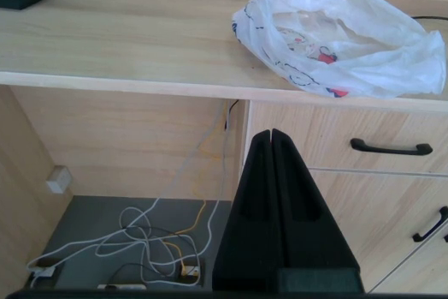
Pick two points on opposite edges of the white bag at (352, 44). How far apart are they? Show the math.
Actual size ≈ 24.2 cm
Endpoints: (243, 44), (444, 44)
Apparent size = 444 - 243 = 201 px
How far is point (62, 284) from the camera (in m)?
1.012
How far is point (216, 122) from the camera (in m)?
0.980
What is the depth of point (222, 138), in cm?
102.8
